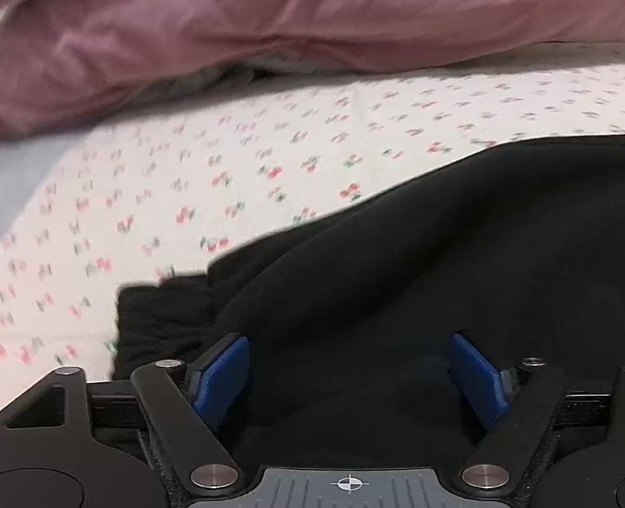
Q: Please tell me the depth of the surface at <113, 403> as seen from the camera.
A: 91 mm
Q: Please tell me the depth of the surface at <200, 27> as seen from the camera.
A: 420 mm
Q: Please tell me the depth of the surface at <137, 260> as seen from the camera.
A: 278 mm
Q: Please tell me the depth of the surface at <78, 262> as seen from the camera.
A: 287 mm
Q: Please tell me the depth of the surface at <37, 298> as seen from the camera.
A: 266 mm
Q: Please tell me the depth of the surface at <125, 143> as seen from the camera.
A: 422 mm
